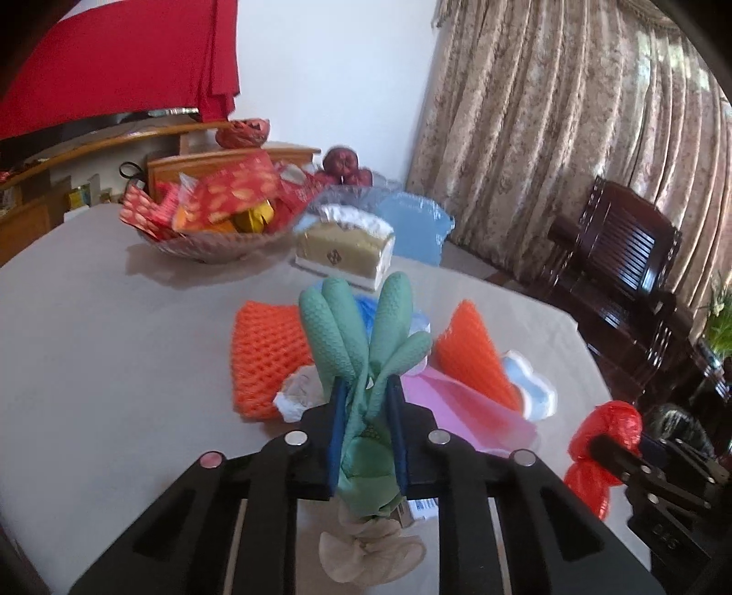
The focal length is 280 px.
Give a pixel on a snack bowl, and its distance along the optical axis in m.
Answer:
(214, 238), 0.268 m

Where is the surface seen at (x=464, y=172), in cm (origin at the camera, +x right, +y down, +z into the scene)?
(76.4, -108.4, 190.6)

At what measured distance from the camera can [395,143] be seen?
206.6 centimetres

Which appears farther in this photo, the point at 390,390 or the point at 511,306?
the point at 511,306

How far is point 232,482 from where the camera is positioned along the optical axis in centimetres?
6.1

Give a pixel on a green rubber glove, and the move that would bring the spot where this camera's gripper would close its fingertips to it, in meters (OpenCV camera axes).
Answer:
[361, 338], offset (-0.002, -0.023, -0.007)

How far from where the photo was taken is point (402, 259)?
46.1cm

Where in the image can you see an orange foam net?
(265,352)

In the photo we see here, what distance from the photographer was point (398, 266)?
1.434 feet

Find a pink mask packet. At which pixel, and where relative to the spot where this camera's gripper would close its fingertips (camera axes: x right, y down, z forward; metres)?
[462,412], offset (0.071, 0.038, 0.057)

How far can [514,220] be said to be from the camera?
1.739 m

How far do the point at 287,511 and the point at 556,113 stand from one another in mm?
2252

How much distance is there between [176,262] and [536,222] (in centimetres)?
200.5

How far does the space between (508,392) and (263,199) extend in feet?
1.026

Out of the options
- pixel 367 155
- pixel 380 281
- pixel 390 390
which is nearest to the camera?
pixel 390 390

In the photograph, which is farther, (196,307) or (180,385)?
(196,307)

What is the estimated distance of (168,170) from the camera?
781mm

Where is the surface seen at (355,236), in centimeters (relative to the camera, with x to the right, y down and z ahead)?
(-1.3, -9.6, 34.8)

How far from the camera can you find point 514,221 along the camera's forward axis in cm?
174.4

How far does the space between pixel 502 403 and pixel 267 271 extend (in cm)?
31.6

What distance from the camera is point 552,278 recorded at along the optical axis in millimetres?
1034

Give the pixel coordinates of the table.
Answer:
[114,330]
